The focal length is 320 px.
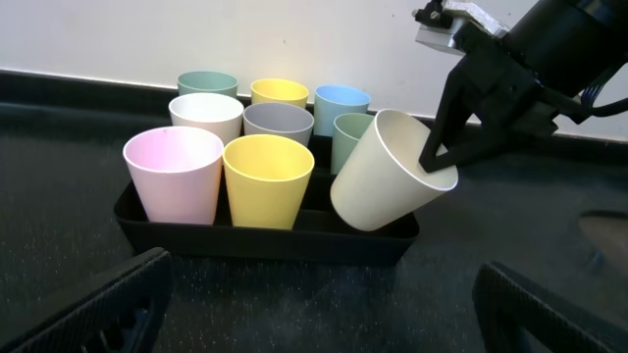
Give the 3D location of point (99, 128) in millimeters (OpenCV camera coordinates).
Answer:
(-282, -66, 429)

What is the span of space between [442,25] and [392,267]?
20.6cm

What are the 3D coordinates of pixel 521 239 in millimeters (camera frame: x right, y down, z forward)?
(242, 71, 357)

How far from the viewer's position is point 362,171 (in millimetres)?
238

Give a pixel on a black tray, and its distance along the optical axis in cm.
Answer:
(262, 241), 26.4 cm

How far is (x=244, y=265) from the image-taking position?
27.5 cm

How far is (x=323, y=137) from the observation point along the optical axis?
40.7 cm

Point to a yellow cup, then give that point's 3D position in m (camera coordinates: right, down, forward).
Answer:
[267,181], at (-0.029, 0.003, 0.233)

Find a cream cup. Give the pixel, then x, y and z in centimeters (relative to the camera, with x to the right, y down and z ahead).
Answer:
(386,176), at (5.5, -0.1, 22.1)

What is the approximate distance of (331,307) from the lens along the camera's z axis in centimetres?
25.2

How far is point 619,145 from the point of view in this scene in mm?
537

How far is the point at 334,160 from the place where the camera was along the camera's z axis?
1.177 feet

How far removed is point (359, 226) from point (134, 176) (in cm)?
18.1

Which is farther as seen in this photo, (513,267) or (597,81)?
(513,267)

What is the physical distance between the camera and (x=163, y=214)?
0.251m

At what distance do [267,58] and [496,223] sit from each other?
1.185 feet

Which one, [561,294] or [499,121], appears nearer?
[499,121]

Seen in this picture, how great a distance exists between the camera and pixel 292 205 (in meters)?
0.261

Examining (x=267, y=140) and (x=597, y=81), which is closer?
(x=597, y=81)

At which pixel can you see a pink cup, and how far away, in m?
(176,176), 0.228 m

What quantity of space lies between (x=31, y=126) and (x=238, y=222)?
1.143 ft
